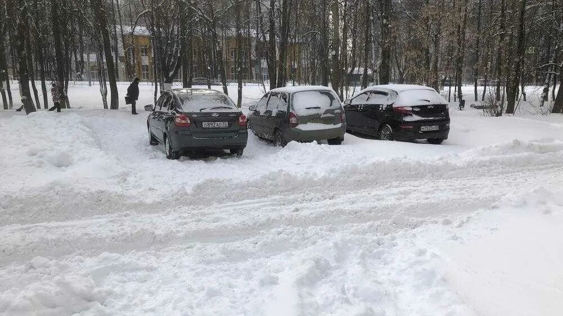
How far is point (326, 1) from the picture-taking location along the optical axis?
2256 cm

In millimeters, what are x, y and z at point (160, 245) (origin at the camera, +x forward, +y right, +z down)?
(4371, -1382, 999)

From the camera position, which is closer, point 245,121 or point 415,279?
point 415,279

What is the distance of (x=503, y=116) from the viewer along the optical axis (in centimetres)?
1436

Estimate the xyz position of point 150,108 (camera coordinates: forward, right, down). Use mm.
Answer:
(10195, -3509, -1322)

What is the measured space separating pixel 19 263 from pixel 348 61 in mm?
25177

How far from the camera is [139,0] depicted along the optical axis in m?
22.0

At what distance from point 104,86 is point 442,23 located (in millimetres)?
19783

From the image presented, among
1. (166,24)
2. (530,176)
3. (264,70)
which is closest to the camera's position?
(530,176)

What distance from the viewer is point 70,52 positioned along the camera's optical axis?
26.8m

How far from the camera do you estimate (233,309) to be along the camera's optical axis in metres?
3.11

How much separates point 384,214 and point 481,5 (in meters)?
25.9

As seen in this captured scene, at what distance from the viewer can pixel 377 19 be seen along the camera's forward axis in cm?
2295

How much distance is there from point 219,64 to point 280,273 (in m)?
22.7

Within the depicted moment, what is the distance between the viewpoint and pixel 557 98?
55.6 feet

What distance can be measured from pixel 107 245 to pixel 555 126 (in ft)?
43.0

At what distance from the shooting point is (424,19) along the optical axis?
18.6 m

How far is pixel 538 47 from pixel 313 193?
2337cm

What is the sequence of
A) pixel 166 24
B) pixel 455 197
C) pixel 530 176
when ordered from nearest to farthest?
pixel 455 197 → pixel 530 176 → pixel 166 24

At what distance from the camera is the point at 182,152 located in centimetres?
881

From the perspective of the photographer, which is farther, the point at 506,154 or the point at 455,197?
the point at 506,154

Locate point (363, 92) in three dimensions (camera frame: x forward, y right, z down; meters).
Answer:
(11.75, 2.54, -2.01)

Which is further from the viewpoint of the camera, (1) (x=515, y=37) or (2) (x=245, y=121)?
(1) (x=515, y=37)
